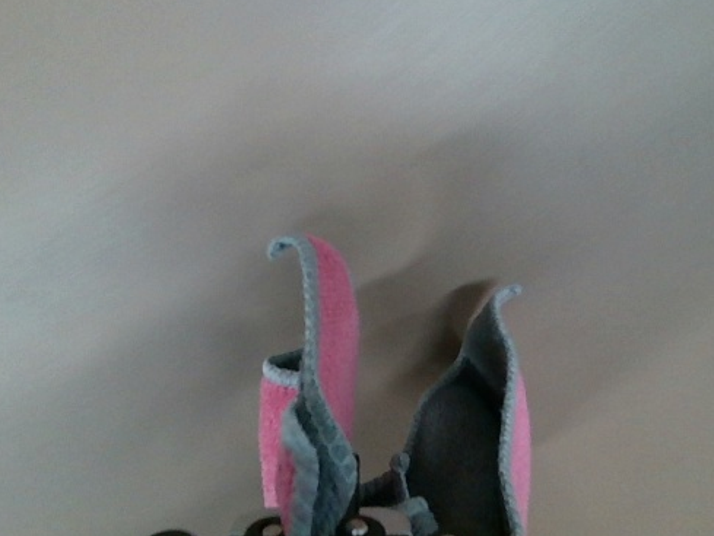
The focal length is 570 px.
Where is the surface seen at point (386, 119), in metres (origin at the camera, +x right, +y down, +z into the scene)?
(0.012, -0.059, 0.225)

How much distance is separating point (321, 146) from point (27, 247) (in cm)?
14.0

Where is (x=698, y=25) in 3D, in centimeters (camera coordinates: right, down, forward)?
(12.7, -9.0, 20.7)

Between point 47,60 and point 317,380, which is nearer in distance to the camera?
point 317,380

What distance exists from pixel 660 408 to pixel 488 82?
164 mm

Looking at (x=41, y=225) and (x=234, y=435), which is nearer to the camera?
(x=41, y=225)

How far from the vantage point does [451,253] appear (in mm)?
239

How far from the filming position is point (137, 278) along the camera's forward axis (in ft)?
0.826

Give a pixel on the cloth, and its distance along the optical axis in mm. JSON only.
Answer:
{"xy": [330, 346], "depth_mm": 138}

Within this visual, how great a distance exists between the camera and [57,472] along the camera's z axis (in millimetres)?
285

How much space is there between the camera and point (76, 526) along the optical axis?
11.56 inches

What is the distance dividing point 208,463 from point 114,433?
48mm

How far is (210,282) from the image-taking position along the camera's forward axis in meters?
0.250

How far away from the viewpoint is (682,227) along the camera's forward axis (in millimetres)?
228

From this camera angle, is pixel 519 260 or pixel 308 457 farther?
pixel 519 260

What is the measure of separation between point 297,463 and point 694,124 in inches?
7.90

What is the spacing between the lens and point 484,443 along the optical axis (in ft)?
0.821

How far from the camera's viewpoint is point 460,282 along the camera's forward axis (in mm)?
242
